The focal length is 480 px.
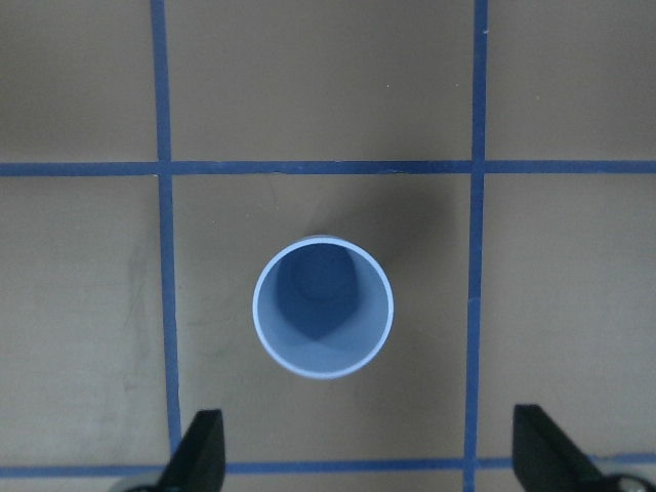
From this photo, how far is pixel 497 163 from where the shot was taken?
362mm

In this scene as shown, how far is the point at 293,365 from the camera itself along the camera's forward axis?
27.4 cm

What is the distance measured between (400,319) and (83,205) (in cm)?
25.6

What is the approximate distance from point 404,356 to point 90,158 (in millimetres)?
282

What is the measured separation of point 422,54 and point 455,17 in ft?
0.12

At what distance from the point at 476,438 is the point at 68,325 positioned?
33.5cm

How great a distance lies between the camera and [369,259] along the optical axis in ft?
0.87

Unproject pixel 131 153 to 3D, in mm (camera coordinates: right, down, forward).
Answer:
(-147, -69, 353)

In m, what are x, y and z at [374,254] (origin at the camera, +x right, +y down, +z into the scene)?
(0.034, 0.007, 0.368)

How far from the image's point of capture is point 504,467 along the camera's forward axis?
39.1 cm

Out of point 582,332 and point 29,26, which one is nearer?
point 29,26

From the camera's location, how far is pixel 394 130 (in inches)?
14.05

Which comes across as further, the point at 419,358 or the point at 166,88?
the point at 419,358

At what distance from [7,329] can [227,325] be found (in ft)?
0.55

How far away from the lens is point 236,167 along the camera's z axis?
14.03 inches

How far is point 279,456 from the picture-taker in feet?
1.26

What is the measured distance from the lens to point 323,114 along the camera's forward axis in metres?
0.35

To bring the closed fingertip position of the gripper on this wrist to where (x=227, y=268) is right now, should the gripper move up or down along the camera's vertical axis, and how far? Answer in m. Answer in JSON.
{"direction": "up", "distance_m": 0.041}

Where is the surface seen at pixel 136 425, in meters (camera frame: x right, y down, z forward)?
(-0.153, 0.143, 0.377)

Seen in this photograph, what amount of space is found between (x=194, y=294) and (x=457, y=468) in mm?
256

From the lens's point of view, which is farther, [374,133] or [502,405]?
[502,405]

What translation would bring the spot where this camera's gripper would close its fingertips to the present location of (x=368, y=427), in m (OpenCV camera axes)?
(0.019, 0.089, 0.224)

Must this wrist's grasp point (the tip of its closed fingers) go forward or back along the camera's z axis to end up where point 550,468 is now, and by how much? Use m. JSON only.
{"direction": "back", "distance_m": 0.040}

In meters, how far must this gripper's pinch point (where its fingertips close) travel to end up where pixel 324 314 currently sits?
0.20

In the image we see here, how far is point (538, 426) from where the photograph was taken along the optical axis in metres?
0.13
